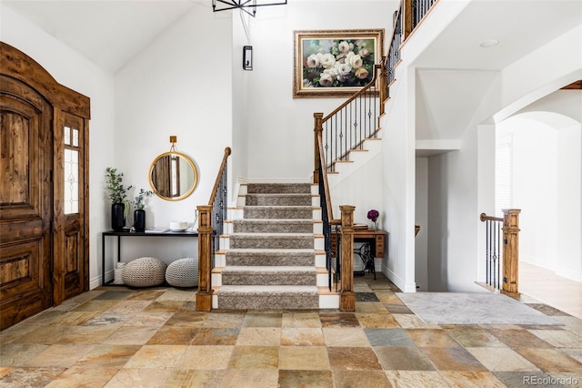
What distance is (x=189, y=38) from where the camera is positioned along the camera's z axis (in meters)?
5.18

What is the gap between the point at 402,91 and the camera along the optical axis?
460cm

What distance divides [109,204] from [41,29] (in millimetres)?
2320

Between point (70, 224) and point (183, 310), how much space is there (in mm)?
1797

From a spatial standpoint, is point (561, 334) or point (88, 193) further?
point (88, 193)

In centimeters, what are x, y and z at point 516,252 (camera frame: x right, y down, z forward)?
(276, 72, 434)

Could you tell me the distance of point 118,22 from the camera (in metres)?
4.46

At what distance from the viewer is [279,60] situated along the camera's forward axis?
6629 millimetres

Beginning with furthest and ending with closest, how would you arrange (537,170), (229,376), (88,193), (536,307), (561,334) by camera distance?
(537,170)
(88,193)
(536,307)
(561,334)
(229,376)

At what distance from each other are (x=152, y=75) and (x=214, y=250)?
2.75 metres

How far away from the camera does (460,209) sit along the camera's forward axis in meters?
5.44

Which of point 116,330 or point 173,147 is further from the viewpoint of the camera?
point 173,147

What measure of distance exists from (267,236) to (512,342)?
2.81 m

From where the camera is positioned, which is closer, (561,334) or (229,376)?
(229,376)

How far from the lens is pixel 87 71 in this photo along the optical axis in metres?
4.62

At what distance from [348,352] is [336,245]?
46.1 inches

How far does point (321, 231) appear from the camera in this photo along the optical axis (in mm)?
4922

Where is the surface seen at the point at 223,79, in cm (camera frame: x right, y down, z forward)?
(-98, -166, 515)

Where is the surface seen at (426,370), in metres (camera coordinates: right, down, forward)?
(0.97, 1.26, 2.54)

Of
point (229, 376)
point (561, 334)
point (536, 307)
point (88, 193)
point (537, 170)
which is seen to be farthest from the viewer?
point (537, 170)

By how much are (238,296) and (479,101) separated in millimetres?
4027

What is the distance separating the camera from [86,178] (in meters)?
4.58

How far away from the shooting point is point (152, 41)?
5.17 metres
